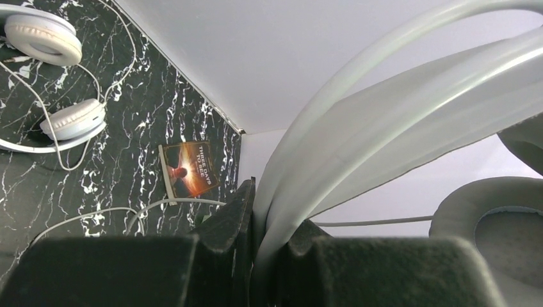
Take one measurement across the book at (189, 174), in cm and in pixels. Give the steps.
True size ~ 14.3 cm
Endpoints: (184, 143), (194, 196)
Apparent size = sqrt((194 - 184)**2 + (196 - 143)**2) = 54 px
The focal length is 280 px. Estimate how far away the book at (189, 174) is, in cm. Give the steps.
Distance from the camera = focal length * true size / apparent size = 280 * 14.3 / 54 = 74.1 cm
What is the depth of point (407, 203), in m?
0.794
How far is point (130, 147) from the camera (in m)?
0.567
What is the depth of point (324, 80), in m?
0.831
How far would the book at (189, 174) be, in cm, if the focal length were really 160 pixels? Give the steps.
Distance from the camera = focal length * true size / apparent size = 160 * 14.3 / 54 = 42.4 cm
